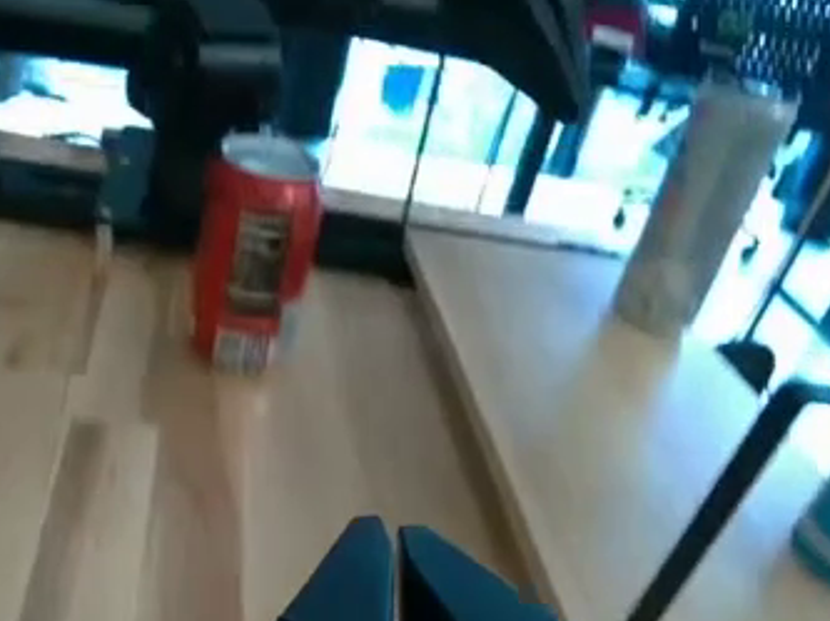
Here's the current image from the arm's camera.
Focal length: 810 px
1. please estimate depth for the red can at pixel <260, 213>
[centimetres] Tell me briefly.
Looking through the camera, the red can at pixel <260, 213> is about 41.5 centimetres away.
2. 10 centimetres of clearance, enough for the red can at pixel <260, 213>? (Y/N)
Y
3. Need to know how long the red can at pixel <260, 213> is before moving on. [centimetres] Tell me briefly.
The overall length of the red can at pixel <260, 213> works out to 13.1 centimetres.
